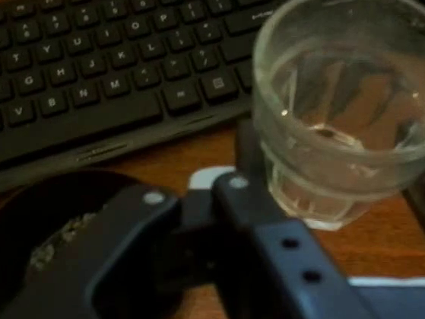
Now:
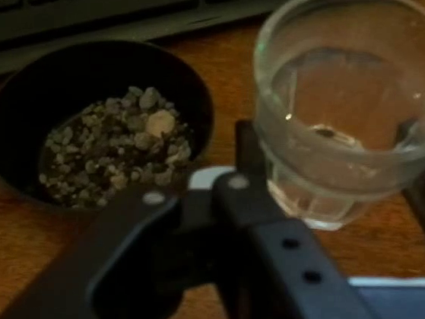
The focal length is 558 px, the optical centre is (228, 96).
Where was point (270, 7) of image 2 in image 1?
[228, 116]
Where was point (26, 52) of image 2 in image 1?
[8, 175]
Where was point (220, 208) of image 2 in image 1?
on the gripper
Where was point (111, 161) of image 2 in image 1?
hidden
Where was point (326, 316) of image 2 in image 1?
on the gripper
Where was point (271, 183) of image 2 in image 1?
moved
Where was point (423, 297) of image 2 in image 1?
on the gripper
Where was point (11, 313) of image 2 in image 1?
on the gripper
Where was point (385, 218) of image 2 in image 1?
hidden
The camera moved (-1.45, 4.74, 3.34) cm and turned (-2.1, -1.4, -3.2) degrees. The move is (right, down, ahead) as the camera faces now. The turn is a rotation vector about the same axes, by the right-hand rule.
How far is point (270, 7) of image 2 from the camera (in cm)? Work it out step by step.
Same point in image 1: (228, 116)
Lens distortion: small
With the camera's turn undone = (228, 116) rotated by (2.1, 1.4, 3.2) degrees = (241, 96)
Parallax in y = 96 - 7 = 89 px
Pixels from centre = 96 - 96 = 0 px
Depth = (focal length * move down - pixels from centre * move ahead) / parallax = (558 * 4.74 - 0 * 3.34) / 89 = (2644.92 - 0) / 89 = 2644.92 / 89 = 29.7 cm
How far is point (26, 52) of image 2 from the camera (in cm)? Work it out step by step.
Same point in image 1: (8, 175)
Lens distortion: small
With the camera's turn undone = (8, 175) rotated by (2.1, 1.4, 3.2) degrees = (21, 142)
Parallax in y = 142 - 52 = 90 px
Pixels from centre = 142 - 96 = 46 px
Depth = (focal length * move down - pixels from centre * move ahead) / parallax = (558 * 4.74 - 46 * 3.34) / 90 = (2644.92 - 153.64) / 90 = 2491.28 / 90 = 27.7 cm
